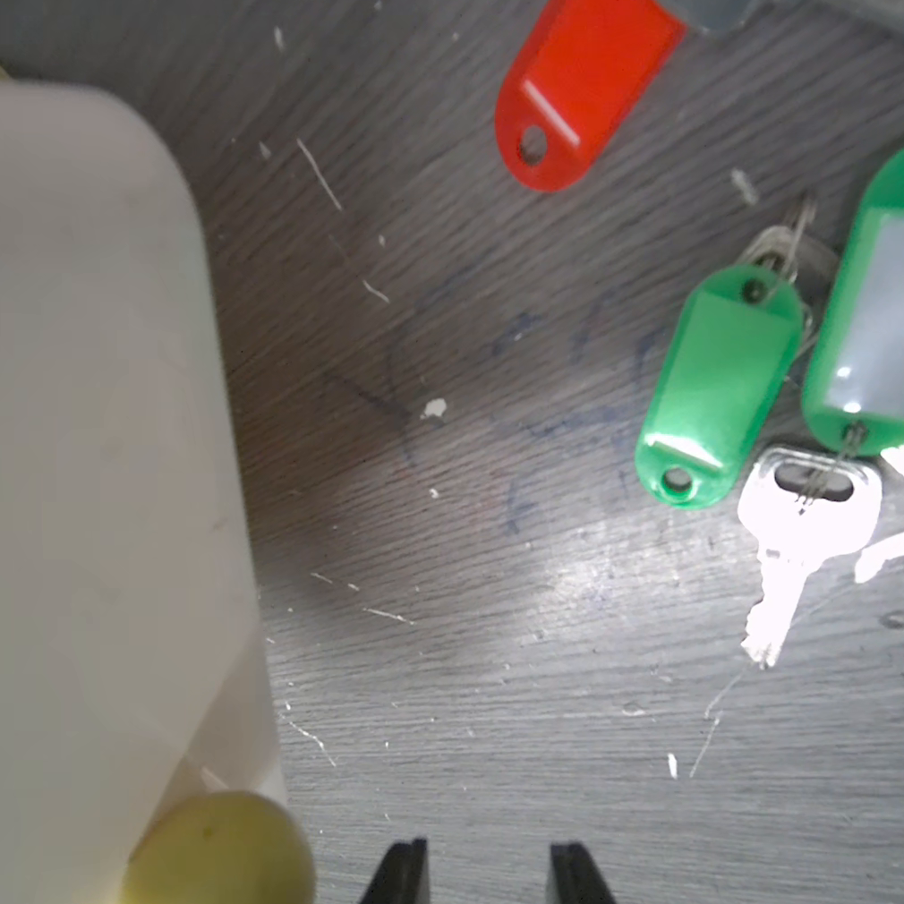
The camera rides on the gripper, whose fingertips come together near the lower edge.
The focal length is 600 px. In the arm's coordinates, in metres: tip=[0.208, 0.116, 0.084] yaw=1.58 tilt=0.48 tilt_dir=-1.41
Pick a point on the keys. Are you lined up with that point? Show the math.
Keys: pixel (800, 516)
Where the gripper would land: (644, 597)
Offset right in the picture ≈ 0.030 m
Offset up in the picture ≈ 0.030 m
Picture right, in the arm's axes = (cos(yaw), sin(yaw)) = (cos(1.58), sin(1.58)) = (-0.009, 1.000)
Picture up, in the arm's axes = (-sin(yaw), cos(yaw)) = (-1.000, -0.009)
Move = offset right × picture right + offset up × picture up = 0.030 × (-0.009, 1.000) + 0.030 × (-1.000, -0.009) = (-0.030, 0.030) m
Target = tip + move = (0.208, 0.116) + (-0.030, 0.030) = (0.178, 0.146) m
Distance to move = √((-0.030)² + 0.030²) = 0.042 m
Lined up (within 0.02 m)? 0.042 ≥ 0.02, so no
